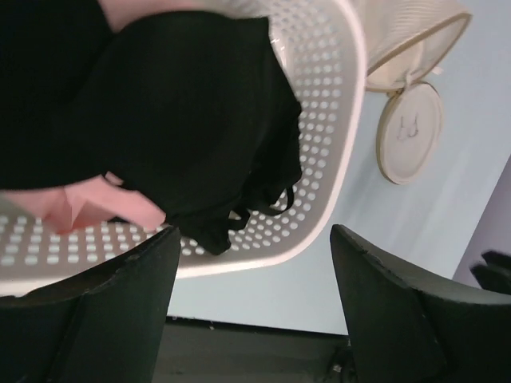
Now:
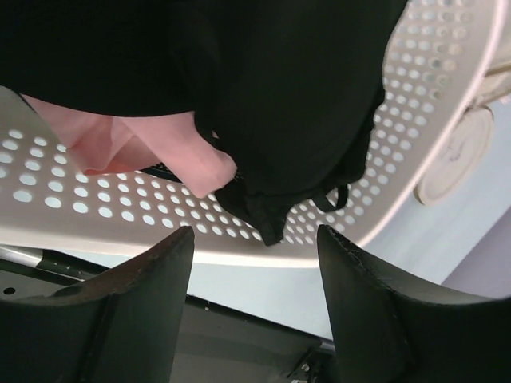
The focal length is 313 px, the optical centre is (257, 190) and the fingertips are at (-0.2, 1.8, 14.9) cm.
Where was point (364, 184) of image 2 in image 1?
[306, 183]
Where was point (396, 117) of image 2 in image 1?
[315, 120]
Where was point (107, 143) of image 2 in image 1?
[69, 208]
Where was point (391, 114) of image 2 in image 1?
[311, 118]
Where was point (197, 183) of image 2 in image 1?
[146, 220]
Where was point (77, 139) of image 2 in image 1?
[47, 211]
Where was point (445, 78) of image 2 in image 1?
[339, 79]
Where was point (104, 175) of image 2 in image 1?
[74, 232]
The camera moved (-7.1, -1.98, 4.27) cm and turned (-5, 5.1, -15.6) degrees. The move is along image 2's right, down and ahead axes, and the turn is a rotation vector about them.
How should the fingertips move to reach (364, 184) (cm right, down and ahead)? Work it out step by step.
In image 1: (306, 183)
Lens distortion: small
Without the rotation = (306, 183) rotated by (5, -5.1, 15.6) degrees = (282, 166)
Shift in x = 282 - 364 = -82 px
Pixels from centre = 282 - 257 = 25 px
Depth = (focal length * move right - pixels from centre * move ahead) / shift = (313 * (-7.1) - 25 * 4.27) / (-82) = (-2222.3 - 106.75) / (-82) = -2329.05 / (-82) = 28.4 cm
Right of the camera = (x - centre x) * depth / focal length = (364 - 257) * 28.4 / 313 = 9.7 cm
Down from the camera = (y - centre y) * depth / focal length = (184 - 190) * 28.4 / 313 = -0.5 cm
From the fingertips = (right, down, depth) - fingertips = (9.7, -0.5, 28.4) - (-0.2, 1.8, 14.9) = (9.9, -2.3, 13.5) cm
Between the fingers? no
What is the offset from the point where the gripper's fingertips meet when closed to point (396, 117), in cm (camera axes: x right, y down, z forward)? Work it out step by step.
In image 1: (315, 120)
Lens distortion: small
Without the rotation = (315, 120) rotated by (5, -5.1, 15.6) degrees = (308, 107)
Shift in x = 308 - 396 = -88 px
Pixels from centre = 308 - 257 = 51 px
Depth = (focal length * move right - pixels from centre * move ahead) / shift = (313 * (-7.1) - 51 * 4.27) / (-88) = (-2222.3 - 217.77) / (-88) = -2440.07 / (-88) = 27.7 cm
Right of the camera = (x - centre x) * depth / focal length = (396 - 257) * 27.7 / 313 = 12.3 cm
Down from the camera = (y - centre y) * depth / focal length = (117 - 190) * 27.7 / 313 = -6.5 cm
From the fingertips = (right, down, depth) - fingertips = (12.3, -6.5, 27.7) - (-0.2, 1.8, 14.9) = (12.5, -8.3, 12.8) cm
Between the fingers? no
